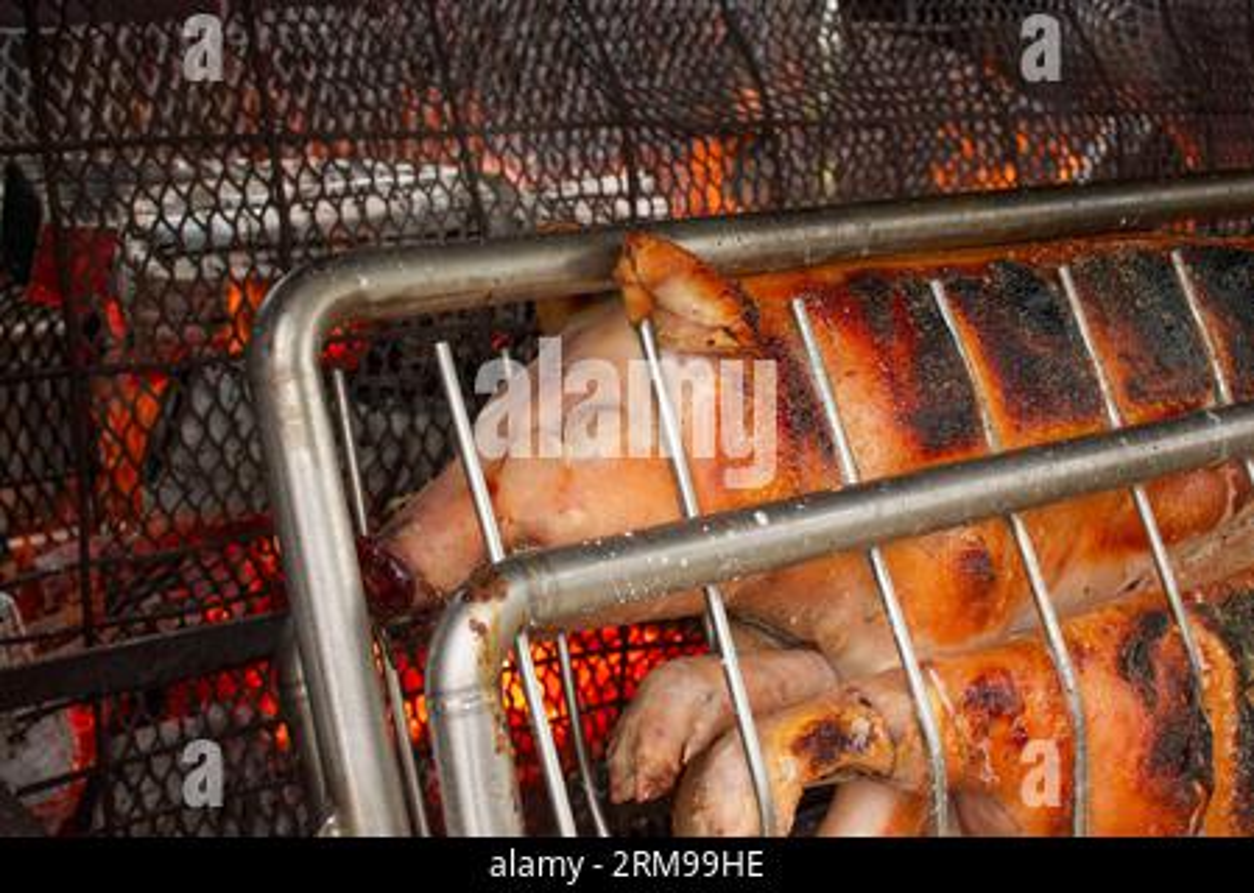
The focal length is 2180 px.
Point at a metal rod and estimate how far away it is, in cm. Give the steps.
Pixel: (1037, 587)
Edge pixels: (937, 280), (1087, 833)
Apparent size = sqrt((1087 - 937)^2 + (833 - 280)^2) = 573 px
Real size: about 33.0 cm
Depth = focal length * real size / apparent size = 2180 * 33.0 / 573 = 125.5 cm
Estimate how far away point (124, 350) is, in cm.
148.1
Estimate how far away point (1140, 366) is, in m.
1.356
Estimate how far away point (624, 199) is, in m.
1.655
